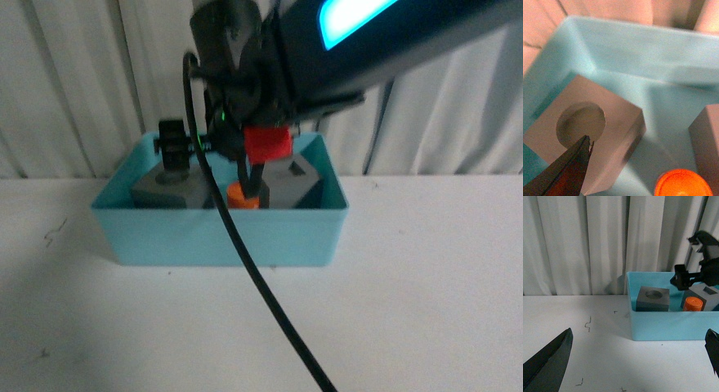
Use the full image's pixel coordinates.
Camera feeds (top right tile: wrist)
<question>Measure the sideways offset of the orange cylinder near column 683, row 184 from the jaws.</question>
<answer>Right 3.3cm</answer>
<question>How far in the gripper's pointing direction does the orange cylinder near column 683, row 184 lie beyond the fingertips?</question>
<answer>About 0.8cm</answer>
